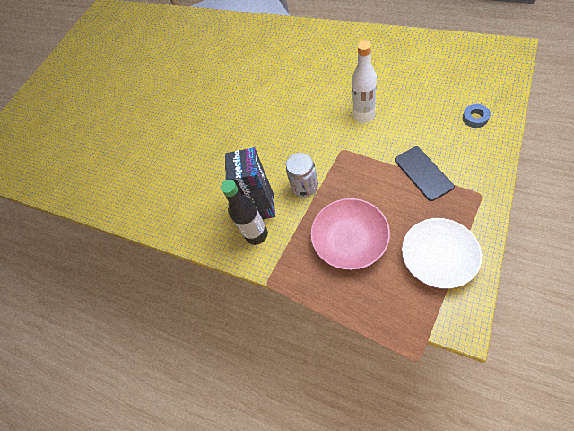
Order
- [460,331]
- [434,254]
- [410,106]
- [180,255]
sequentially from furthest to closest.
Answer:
[410,106], [180,255], [434,254], [460,331]

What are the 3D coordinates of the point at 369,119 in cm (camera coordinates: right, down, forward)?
(22.9, -26.4, 104.4)

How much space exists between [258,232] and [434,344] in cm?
44.6

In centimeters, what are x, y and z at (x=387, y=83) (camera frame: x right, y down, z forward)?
(29.4, -38.3, 110.1)

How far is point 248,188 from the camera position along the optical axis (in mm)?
832

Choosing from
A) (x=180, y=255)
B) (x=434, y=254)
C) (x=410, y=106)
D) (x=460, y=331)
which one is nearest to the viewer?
(x=460, y=331)

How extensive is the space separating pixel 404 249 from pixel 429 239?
0.231 ft

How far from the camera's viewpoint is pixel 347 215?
0.918m

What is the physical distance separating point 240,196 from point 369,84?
1.429 ft

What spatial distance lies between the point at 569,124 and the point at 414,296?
1.355m

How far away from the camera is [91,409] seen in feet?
4.664

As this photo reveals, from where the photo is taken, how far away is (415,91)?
1.071 meters

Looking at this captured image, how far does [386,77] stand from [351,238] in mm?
528

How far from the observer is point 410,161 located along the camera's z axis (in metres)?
0.959

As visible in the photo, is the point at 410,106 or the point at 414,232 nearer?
the point at 414,232

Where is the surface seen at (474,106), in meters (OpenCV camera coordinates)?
(0.492, -0.285, 0.989)

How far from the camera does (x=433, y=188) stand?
91.3cm

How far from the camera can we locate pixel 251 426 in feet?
4.273

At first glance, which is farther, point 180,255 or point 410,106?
point 410,106

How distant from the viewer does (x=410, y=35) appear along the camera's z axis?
3.855 ft

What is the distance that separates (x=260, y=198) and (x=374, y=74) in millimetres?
414

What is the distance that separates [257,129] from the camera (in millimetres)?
1109

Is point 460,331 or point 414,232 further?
point 414,232
